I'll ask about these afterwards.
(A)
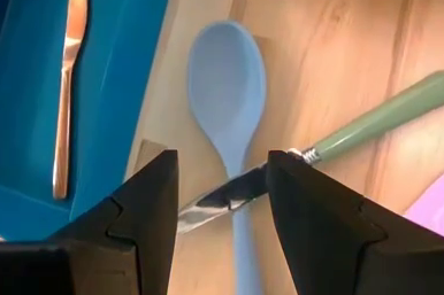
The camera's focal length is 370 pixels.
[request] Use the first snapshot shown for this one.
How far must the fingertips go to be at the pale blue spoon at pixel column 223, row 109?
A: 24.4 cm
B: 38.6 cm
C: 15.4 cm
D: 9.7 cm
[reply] C
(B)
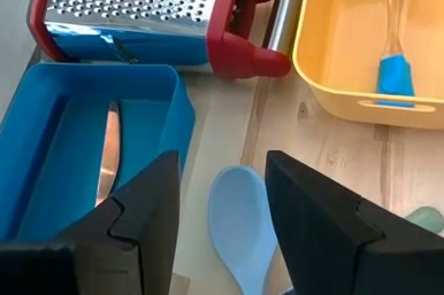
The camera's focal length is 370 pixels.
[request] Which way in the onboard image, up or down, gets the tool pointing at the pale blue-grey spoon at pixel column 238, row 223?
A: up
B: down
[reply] B
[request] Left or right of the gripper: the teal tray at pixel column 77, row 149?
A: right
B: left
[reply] B
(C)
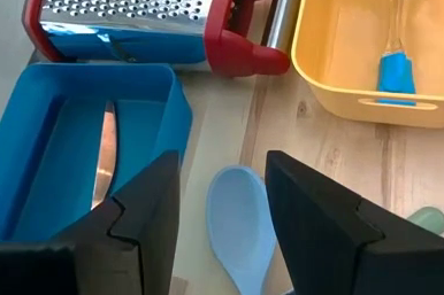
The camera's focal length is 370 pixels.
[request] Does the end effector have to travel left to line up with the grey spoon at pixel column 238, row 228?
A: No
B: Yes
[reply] A
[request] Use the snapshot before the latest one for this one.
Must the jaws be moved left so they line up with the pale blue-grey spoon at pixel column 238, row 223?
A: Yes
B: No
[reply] B
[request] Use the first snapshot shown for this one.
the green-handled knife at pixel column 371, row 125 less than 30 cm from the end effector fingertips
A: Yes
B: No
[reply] A
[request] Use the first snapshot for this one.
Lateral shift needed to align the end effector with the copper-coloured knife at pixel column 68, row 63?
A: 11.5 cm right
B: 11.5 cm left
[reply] B
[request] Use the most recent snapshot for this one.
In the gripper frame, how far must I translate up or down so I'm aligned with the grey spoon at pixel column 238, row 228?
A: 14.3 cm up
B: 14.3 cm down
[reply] B
